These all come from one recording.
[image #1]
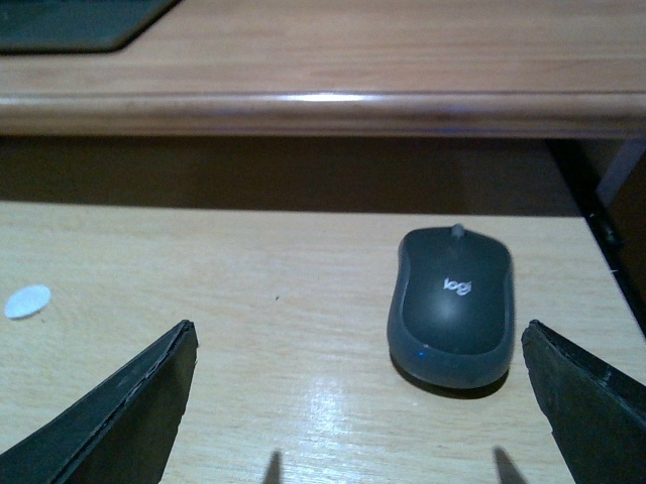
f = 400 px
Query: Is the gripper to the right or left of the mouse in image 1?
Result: left
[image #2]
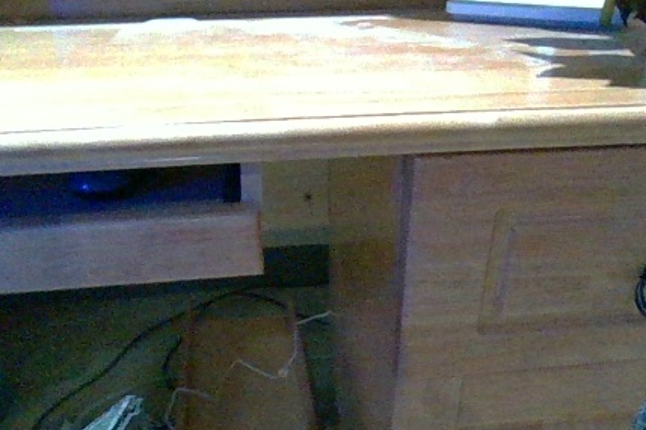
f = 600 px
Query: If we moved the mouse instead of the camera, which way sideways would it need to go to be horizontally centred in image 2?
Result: right
